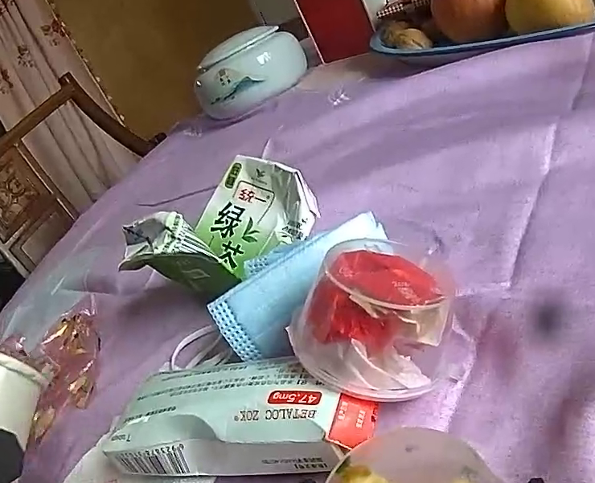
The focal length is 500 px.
How far does the surface at (556,274) lie from the point of view of this shot? Measure in millimeters. A rough figure will do. Write numbers in words. -> one hundred sixty-eight millimetres
Does the camera see the surface at (318,227) at a greater distance than the surface at (226,34)? -> nope
Does the gap between the lens and the surface at (569,288) exceed 100 millimetres? -> yep
Next: depth of the surface at (82,206) minus depth of the surface at (400,193). Measure in millimeters. A rough figure will do. Write numbers in words. -> one thousand six hundred sixty-nine millimetres
